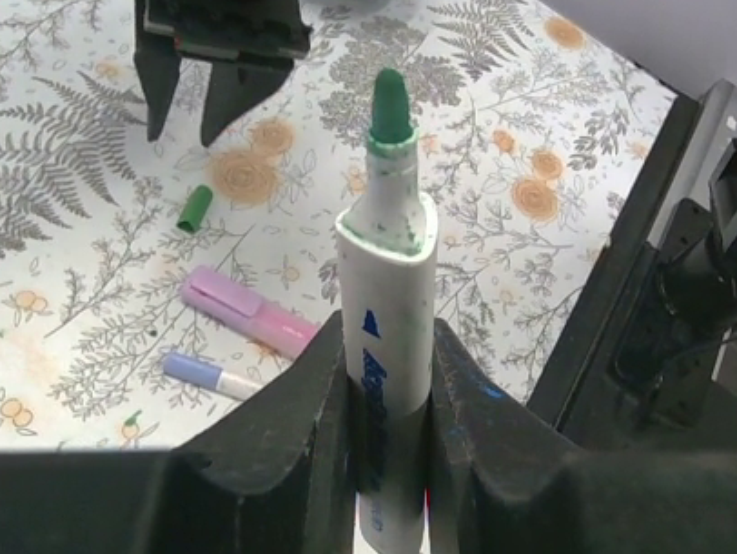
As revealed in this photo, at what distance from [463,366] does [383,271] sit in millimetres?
30

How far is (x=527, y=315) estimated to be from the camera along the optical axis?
48.5 centimetres

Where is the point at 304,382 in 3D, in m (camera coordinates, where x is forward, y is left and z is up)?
(0.104, 0.009, -0.015)

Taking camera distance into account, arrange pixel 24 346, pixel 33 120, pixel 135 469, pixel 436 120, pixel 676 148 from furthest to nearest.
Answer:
pixel 676 148 → pixel 436 120 → pixel 33 120 → pixel 24 346 → pixel 135 469

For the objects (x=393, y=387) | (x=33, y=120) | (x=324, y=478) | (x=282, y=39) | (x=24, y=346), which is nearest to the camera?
(x=324, y=478)

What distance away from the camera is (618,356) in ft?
1.58

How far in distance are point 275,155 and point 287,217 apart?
5.1cm

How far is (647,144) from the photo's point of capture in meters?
0.61

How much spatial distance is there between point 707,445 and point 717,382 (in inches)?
2.12

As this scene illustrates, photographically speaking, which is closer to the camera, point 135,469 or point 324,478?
point 135,469

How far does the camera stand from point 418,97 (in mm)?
558

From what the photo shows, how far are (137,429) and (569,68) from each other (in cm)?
48.1

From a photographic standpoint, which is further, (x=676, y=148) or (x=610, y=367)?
(x=676, y=148)

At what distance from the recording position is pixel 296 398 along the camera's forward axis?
0.320ft

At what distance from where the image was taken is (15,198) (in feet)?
1.38

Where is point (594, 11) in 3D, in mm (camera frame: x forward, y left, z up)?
(703, -230, 270)

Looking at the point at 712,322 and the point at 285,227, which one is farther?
the point at 712,322

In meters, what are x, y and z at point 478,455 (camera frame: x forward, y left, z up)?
(0.077, -0.012, -0.019)

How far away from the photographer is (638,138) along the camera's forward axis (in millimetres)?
614

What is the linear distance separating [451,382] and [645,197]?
0.53 meters

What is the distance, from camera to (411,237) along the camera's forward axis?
86mm

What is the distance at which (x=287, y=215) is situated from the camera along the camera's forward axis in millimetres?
468

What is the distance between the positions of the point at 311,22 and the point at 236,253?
8.93 inches
